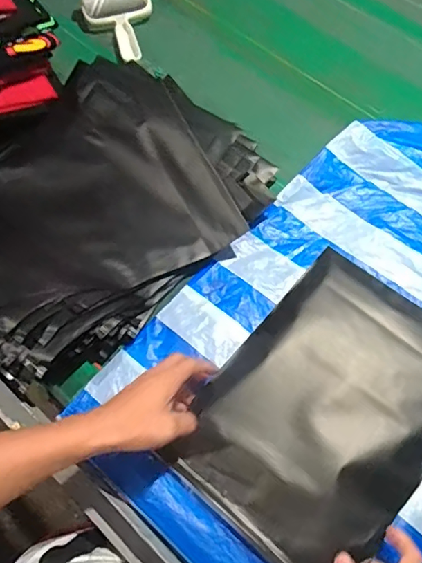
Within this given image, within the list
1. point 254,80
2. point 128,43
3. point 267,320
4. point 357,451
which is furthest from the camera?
point 254,80

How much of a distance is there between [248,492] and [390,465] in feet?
0.52

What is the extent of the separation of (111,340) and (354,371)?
0.29 metres

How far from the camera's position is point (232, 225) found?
0.63 metres

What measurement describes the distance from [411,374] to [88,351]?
38.5cm

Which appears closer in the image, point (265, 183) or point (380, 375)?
point (380, 375)

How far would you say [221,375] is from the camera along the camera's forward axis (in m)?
0.58

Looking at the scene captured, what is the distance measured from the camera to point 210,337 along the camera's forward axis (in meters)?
0.61

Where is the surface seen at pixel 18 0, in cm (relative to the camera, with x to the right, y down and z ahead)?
(-25.7, -37.6, 66.7)

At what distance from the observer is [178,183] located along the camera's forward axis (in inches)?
26.30

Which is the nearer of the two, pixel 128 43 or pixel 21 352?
pixel 21 352

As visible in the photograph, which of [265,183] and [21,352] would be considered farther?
[265,183]

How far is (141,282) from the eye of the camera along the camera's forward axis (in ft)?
2.02

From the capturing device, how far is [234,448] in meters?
0.54

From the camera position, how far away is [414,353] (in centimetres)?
56.1

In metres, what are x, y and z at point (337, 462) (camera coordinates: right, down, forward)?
(0.139, 0.198, 0.515)

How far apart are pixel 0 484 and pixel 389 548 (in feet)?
1.27

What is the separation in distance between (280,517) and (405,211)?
0.43 meters

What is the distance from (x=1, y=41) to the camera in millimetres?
656

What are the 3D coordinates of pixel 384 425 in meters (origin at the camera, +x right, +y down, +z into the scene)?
(0.195, 0.162, 0.529)

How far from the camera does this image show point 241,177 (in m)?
0.64

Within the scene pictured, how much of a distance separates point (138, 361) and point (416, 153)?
1.554 ft

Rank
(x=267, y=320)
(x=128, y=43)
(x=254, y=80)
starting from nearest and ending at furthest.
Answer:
(x=267, y=320)
(x=128, y=43)
(x=254, y=80)
